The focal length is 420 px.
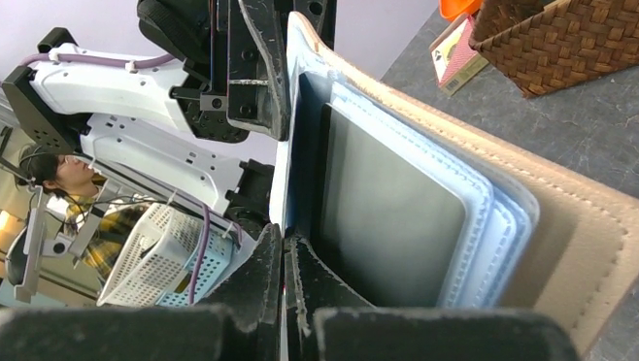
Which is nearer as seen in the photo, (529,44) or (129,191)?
(529,44)

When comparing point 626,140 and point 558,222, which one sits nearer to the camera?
point 558,222

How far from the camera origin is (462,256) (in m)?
0.082

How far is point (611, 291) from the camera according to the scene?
0.070 meters

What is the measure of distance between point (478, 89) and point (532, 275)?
43.6 centimetres

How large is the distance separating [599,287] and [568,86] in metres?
0.351

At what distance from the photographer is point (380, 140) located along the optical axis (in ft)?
0.346

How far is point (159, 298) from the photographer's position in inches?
35.52

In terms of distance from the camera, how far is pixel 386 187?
0.105 metres

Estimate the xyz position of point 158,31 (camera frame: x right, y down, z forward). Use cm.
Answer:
(-12.0, -11.1, 30.4)

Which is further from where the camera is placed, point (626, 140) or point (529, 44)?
point (529, 44)

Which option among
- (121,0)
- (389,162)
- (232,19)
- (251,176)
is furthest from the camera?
(121,0)

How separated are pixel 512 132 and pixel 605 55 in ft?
0.304

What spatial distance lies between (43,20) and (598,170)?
0.817 metres

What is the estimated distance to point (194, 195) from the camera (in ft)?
1.714

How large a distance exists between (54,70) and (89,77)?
0.151 feet

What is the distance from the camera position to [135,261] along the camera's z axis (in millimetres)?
969

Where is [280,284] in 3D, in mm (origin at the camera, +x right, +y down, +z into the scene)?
(-9, 23, 92)

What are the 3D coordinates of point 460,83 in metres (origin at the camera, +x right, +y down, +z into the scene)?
(0.163, -0.112, 0.503)

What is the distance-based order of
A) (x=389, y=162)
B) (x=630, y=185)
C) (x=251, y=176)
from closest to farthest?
(x=389, y=162)
(x=630, y=185)
(x=251, y=176)

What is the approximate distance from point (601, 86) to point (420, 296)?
32.7 centimetres

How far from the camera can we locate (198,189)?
0.518 meters

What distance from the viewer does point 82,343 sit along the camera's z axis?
0.031 metres
